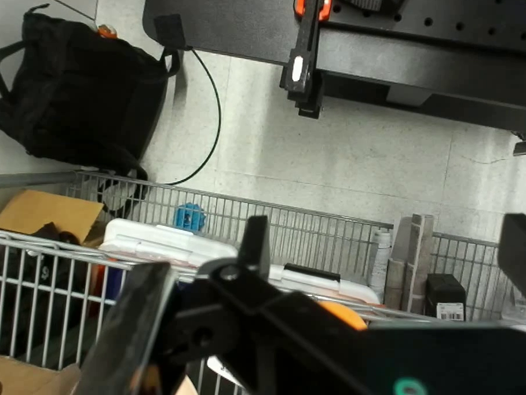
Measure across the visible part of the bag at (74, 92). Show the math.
Real size ≈ 28.2 cm
Edges: (55, 159), (93, 29)
Size in the image = sqrt((93 - 55)^2 + (159 - 29)^2) = 135 px
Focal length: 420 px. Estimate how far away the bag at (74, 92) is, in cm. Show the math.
Distance = focal length * real size / size in the image = 420 * 28.2 / 135 = 87.7 cm
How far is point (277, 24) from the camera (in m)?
0.368
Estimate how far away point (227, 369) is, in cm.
11.1
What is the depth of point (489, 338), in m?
0.092
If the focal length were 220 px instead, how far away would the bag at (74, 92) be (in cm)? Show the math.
Distance = focal length * real size / size in the image = 220 * 28.2 / 135 = 46.0 cm
